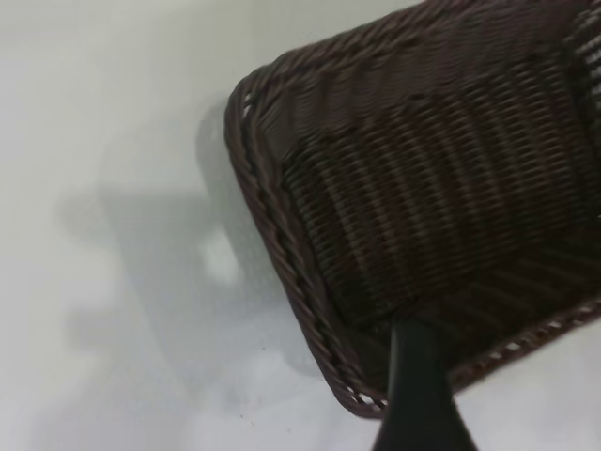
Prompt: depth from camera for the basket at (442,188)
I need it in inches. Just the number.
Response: 15.9

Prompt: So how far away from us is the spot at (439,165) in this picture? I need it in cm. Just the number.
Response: 40.3

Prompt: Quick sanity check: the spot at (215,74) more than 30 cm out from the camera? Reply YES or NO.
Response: YES

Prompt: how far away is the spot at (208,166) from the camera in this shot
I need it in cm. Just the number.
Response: 38.6

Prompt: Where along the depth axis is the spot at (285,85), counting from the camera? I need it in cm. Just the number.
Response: 28.9

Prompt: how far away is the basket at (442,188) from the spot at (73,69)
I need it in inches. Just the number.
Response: 10.1

